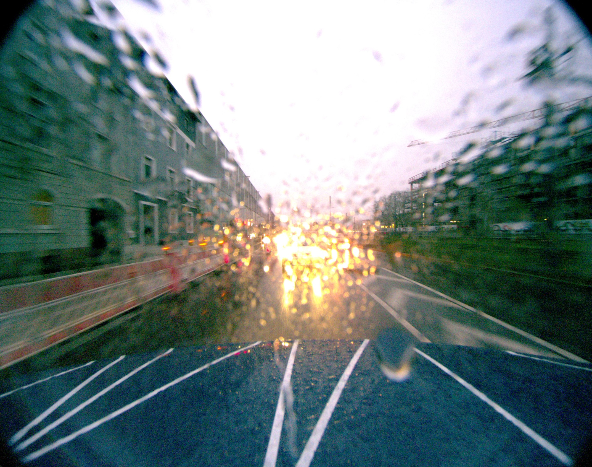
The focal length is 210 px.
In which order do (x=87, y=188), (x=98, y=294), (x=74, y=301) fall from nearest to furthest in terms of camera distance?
(x=74, y=301) → (x=98, y=294) → (x=87, y=188)

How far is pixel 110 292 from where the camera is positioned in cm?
378

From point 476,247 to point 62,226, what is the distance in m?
27.3

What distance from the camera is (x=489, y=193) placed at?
46724 millimetres

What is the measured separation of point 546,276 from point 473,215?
2277 inches

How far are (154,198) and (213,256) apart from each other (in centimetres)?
1176

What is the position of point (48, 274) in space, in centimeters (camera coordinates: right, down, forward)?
(-762, 119, 636)

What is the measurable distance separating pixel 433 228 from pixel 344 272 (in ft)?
188

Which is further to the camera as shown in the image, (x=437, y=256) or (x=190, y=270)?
(x=437, y=256)

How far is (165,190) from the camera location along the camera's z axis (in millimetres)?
18164

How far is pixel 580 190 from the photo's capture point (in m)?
33.1

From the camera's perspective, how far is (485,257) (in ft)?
38.9

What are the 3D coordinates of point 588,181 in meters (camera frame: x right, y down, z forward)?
(42.11, -7.84, 30.03)

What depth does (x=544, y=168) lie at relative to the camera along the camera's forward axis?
7746mm

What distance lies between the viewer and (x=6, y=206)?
25.9 feet

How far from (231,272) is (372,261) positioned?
281 inches

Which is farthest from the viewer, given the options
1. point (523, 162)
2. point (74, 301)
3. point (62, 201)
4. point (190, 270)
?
point (523, 162)

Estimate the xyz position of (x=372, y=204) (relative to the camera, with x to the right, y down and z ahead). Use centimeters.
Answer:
(809, -342, 2239)

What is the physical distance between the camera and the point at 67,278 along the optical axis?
603 cm

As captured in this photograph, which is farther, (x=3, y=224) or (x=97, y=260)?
(x=97, y=260)

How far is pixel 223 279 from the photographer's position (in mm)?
9832

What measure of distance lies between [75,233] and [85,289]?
10.5 metres

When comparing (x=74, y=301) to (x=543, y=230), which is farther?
(x=543, y=230)
